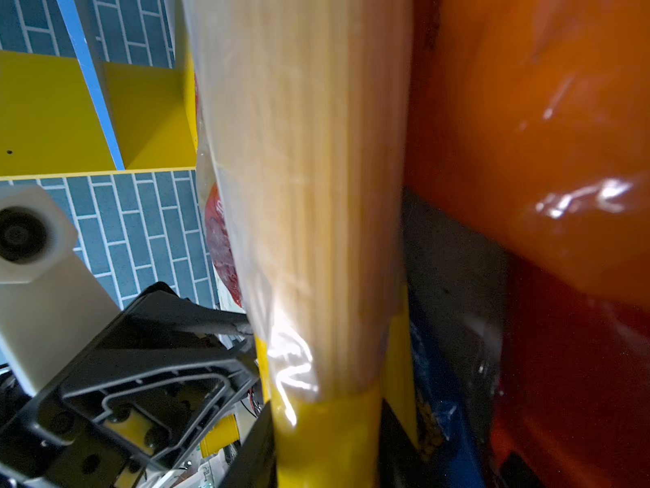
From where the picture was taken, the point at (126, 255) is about 0.658 meters away.
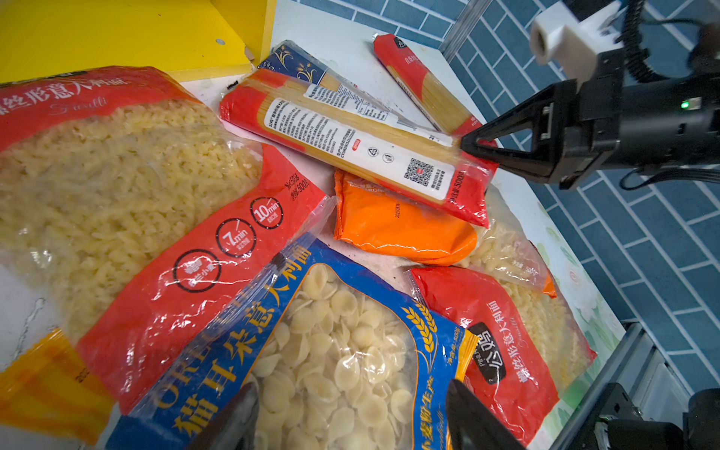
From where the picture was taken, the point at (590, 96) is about 0.165 meters away.
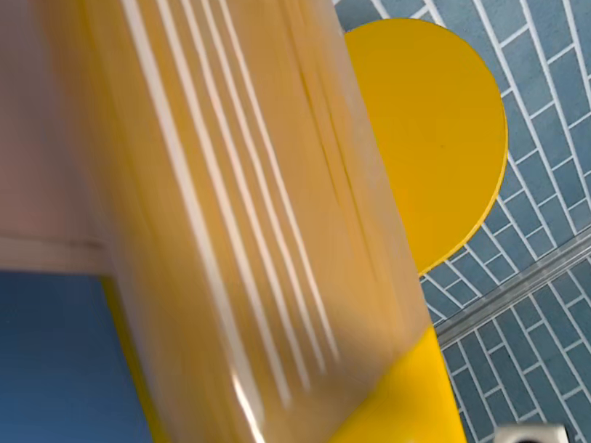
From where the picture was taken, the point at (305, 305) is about 0.089 meters away.
